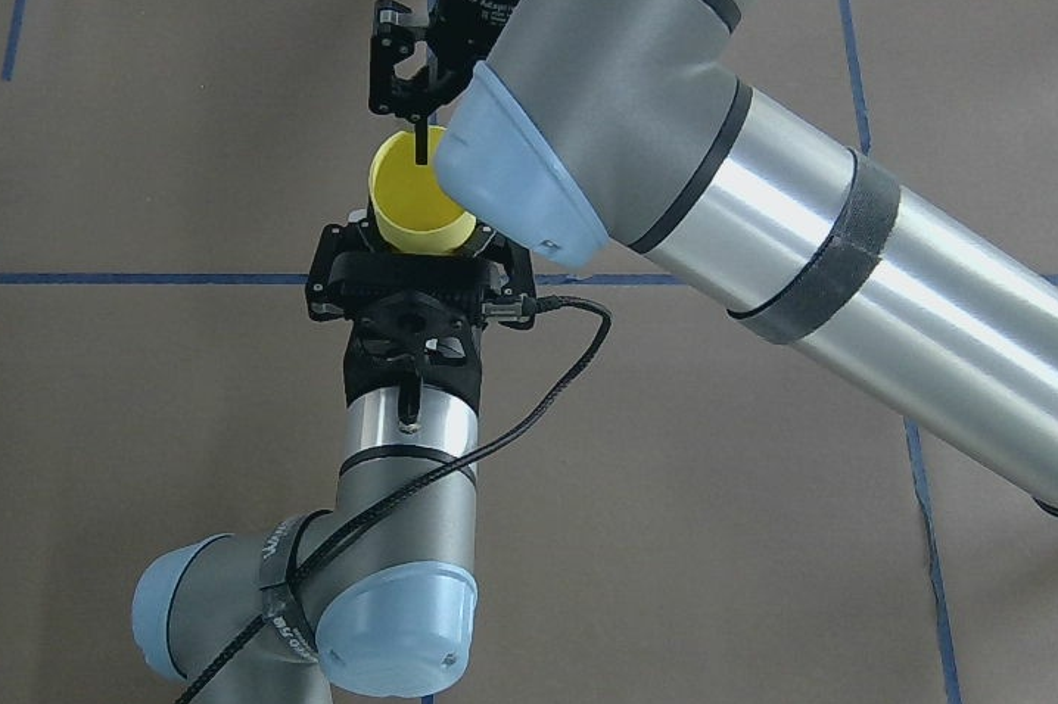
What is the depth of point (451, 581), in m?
0.503
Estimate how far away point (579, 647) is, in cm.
78.9
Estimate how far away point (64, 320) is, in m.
0.884
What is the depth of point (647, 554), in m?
0.816
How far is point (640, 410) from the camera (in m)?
0.857
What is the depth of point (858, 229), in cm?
37.6
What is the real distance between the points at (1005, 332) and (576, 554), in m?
0.465
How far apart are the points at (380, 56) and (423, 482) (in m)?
0.228
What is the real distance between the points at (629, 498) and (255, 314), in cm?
35.3
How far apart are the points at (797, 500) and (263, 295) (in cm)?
47.8
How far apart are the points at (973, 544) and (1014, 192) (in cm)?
33.7
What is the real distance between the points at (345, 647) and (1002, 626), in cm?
57.0
